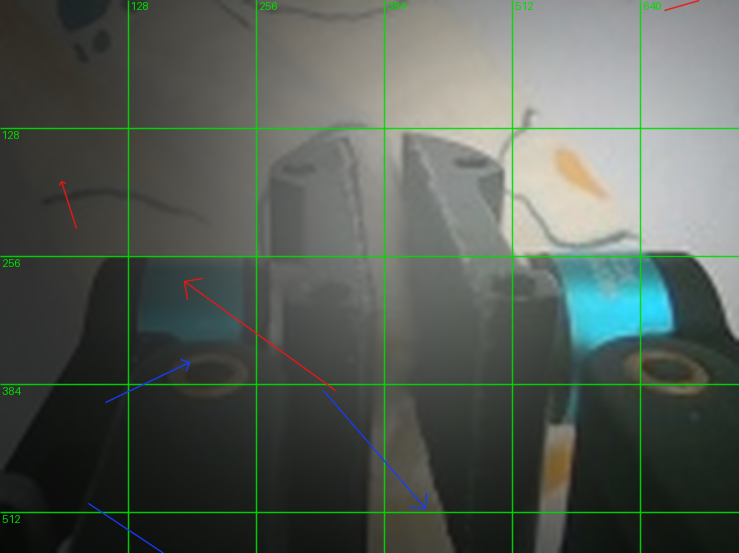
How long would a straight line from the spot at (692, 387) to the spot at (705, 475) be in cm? Close to 1 centimetre.
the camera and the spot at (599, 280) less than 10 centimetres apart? Yes.
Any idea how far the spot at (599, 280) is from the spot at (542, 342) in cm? Looks like 1 centimetre.
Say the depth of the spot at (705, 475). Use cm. I'd estimate 6 centimetres.
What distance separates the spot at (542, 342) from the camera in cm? Looks like 8 centimetres.
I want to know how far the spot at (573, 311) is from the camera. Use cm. Estimated at 8 centimetres.
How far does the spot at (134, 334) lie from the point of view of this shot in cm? About 8 centimetres.
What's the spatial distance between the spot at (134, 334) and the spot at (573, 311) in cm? 4 centimetres or so.
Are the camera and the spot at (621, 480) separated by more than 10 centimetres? No.
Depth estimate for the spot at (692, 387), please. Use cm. It's roughly 7 centimetres from the lens.
